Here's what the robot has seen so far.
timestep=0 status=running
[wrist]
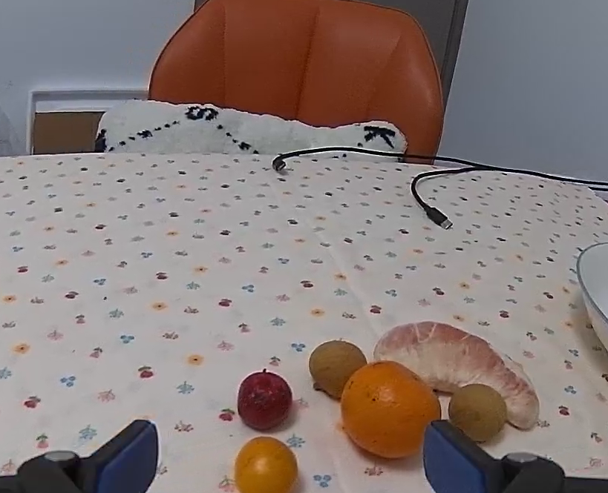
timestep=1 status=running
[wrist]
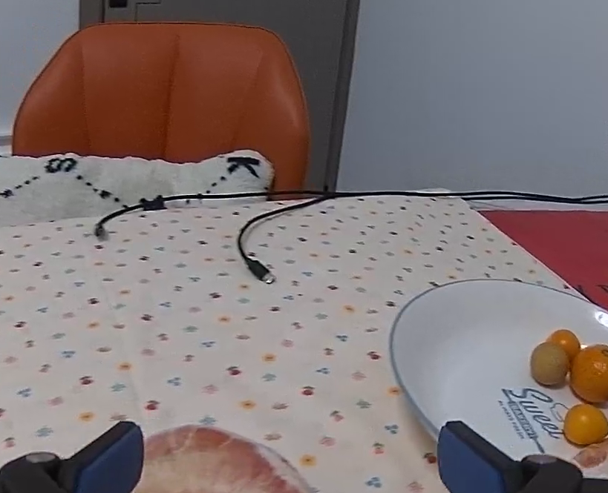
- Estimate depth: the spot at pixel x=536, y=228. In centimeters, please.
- 59.9 cm
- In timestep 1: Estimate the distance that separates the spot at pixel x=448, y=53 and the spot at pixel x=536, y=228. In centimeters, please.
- 89.6 cm
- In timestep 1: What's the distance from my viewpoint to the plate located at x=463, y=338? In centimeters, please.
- 34.7 cm
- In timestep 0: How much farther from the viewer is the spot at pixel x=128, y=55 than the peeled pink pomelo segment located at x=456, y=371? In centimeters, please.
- 130.2 cm
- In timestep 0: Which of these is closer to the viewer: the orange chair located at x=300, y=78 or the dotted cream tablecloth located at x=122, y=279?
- the dotted cream tablecloth
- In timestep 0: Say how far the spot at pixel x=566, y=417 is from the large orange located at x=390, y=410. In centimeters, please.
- 12.2 cm
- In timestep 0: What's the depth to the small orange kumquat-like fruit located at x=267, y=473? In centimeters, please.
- 18.8 cm
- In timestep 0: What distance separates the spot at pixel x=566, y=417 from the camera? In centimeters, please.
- 26.2 cm
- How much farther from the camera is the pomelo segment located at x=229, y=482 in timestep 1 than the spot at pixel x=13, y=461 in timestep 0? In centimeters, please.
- 3.8 cm
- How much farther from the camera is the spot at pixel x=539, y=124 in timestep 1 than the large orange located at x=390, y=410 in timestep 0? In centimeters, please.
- 88.2 cm
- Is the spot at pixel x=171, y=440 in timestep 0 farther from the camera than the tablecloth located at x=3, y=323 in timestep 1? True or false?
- false
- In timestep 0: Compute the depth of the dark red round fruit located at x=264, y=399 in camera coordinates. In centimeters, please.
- 22.5 cm
